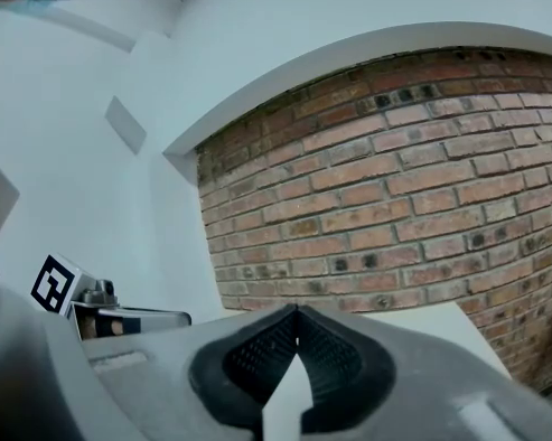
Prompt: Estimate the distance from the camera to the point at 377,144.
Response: About 14.7 inches.

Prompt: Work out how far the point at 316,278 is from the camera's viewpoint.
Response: About 18.5 inches.

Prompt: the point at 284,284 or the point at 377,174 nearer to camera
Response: The point at 377,174.

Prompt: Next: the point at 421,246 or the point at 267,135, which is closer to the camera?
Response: The point at 421,246.

